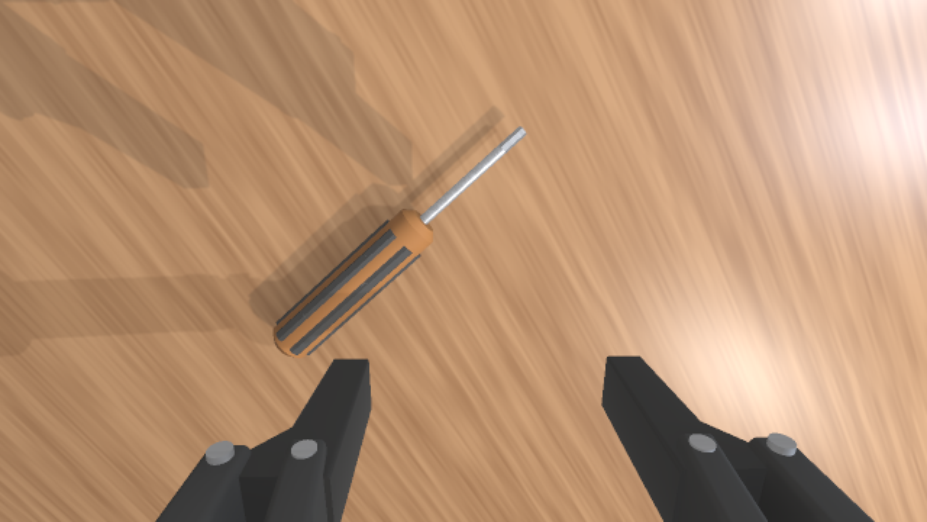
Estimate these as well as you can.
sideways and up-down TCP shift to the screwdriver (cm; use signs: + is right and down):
[-3.9, -1.5]
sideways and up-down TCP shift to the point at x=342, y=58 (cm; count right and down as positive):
[-4.7, -8.8]
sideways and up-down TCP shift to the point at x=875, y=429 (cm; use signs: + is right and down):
[19.5, 7.6]
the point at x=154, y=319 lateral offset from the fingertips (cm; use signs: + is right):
-13.2
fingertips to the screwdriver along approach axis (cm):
5.4
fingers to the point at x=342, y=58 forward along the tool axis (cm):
7.0
